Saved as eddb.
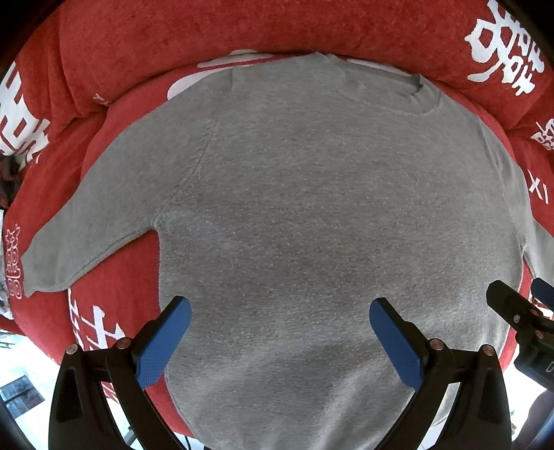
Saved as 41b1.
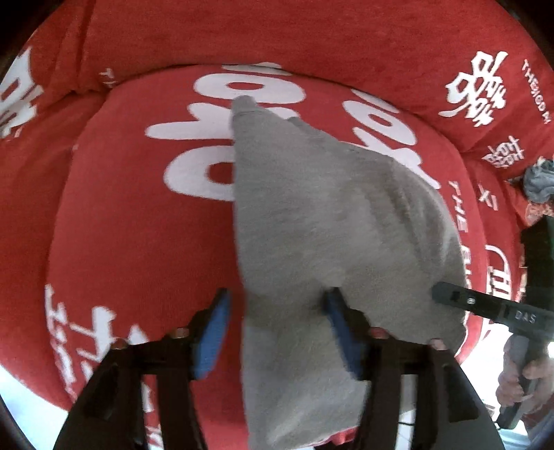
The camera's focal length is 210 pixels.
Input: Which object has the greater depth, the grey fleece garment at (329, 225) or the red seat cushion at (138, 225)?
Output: The red seat cushion
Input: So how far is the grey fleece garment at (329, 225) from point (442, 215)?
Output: Approximately 0.133 m
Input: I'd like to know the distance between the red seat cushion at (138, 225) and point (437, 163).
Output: Approximately 0.448 m
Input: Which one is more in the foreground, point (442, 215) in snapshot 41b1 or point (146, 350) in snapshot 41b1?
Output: Point (146, 350) in snapshot 41b1
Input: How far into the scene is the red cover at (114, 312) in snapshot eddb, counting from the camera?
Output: Approximately 0.172 m
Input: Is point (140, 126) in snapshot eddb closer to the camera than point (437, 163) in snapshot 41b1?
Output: Yes
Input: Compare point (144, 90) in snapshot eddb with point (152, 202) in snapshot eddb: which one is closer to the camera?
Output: Point (152, 202) in snapshot eddb
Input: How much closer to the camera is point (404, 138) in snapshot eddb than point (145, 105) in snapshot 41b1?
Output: 0.032 m
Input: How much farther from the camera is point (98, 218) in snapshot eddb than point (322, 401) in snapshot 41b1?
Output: 0.061 m
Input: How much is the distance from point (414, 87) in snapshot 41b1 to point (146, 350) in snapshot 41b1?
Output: Approximately 0.407 m
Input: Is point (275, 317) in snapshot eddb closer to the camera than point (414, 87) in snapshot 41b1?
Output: Yes
